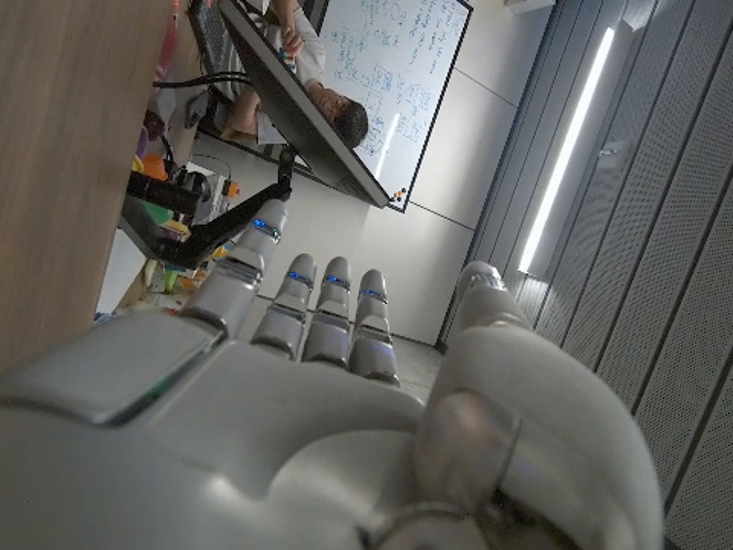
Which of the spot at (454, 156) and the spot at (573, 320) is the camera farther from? The spot at (454, 156).
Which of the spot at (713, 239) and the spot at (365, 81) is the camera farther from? The spot at (365, 81).
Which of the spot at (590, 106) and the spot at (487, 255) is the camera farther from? The spot at (487, 255).
